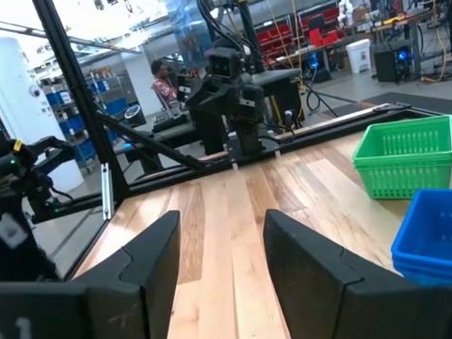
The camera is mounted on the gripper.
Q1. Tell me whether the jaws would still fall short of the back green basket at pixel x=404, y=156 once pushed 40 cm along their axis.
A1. No

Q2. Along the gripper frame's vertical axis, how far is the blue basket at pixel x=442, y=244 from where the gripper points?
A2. Down 0.123 m

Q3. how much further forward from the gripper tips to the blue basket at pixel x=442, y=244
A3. 0.167 m

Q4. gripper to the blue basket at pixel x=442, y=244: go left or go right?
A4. Right

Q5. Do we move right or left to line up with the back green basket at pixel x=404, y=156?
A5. Right

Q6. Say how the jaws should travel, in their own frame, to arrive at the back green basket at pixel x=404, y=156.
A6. Right 0.259 m / down 0.065 m / forward 0.276 m

